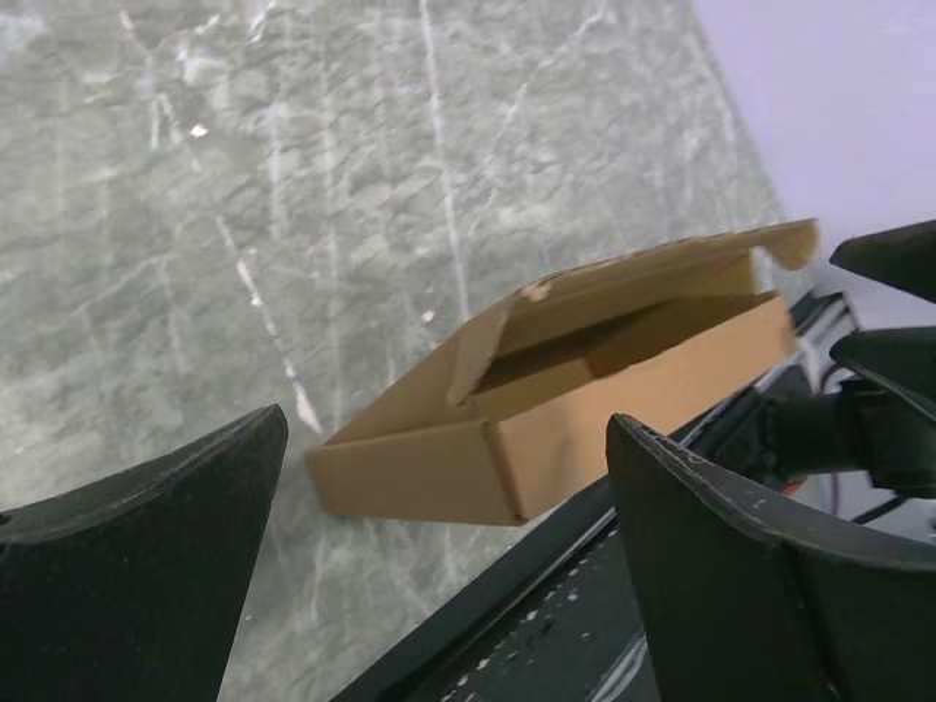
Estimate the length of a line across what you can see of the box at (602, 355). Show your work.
True span: about 24.0 cm
Opposite edges: (351, 514), (812, 223)
Span in pixels = sqrt((812 - 351)^2 + (514 - 223)^2) = 545 px
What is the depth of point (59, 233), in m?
0.22
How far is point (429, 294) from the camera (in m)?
0.32
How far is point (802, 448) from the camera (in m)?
0.45
